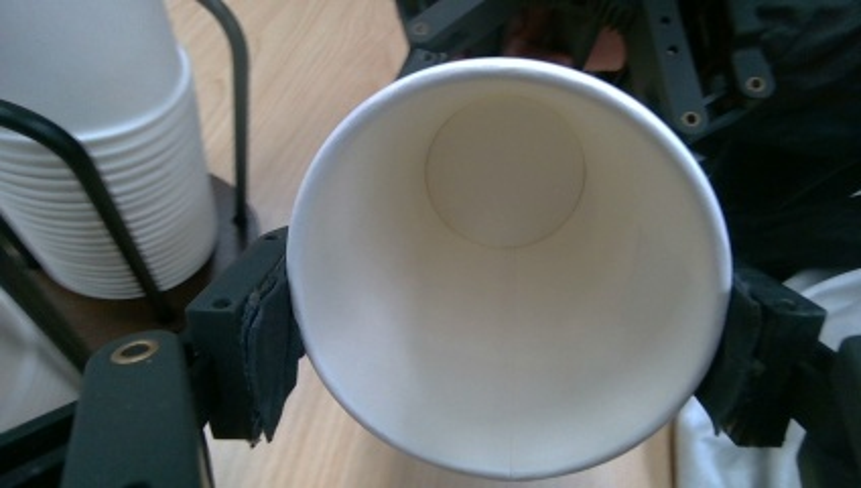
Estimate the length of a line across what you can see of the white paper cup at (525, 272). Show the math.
Real size ≈ 7.1 cm
Opposite edges: (292, 217), (721, 319)
Apparent size = √((721 − 292)² + (319 − 217)²) = 441 px
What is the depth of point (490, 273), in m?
0.114
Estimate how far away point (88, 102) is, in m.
0.129
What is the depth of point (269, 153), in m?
0.297
